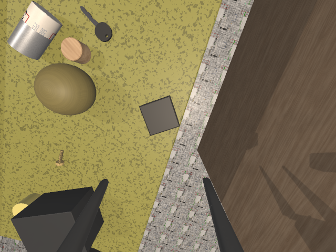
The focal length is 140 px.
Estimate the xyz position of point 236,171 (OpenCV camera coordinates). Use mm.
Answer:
(290, 191, 591)

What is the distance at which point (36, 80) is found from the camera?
6.17 inches

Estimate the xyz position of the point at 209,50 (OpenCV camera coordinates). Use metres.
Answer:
(0.306, -0.560, 1.030)

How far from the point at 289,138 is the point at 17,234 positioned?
0.70 m

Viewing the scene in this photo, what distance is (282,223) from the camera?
34.6cm

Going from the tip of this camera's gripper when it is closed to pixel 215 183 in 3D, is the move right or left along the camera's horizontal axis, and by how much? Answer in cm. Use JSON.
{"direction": "right", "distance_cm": 25.9}

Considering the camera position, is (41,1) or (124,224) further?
(124,224)

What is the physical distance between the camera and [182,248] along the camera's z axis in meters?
1.47

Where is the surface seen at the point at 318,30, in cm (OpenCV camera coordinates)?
(44.2, -28.2, 40.7)

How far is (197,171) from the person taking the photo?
126.0 cm

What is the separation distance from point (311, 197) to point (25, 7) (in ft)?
2.02

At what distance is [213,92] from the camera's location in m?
1.10

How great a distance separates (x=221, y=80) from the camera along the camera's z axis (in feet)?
3.53

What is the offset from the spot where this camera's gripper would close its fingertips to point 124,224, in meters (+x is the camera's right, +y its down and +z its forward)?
(-0.076, 0.157, 0.171)

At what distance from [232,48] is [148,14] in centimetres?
105.9

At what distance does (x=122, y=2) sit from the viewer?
19.0 cm

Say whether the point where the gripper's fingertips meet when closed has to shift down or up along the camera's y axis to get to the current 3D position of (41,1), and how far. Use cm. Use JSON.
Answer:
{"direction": "up", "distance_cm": 21.4}

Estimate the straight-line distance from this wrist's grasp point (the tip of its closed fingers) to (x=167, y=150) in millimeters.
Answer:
133

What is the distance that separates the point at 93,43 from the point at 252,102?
63.9cm

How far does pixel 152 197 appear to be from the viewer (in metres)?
0.26

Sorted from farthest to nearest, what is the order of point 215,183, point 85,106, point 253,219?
point 215,183
point 253,219
point 85,106

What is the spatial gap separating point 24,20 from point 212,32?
43.92 inches

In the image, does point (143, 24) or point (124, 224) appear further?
point (124, 224)

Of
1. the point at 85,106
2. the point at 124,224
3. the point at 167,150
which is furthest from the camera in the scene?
the point at 124,224

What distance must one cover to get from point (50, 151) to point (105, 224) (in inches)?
6.90

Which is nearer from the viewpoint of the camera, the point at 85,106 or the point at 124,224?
the point at 85,106

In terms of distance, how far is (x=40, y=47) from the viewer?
187 mm
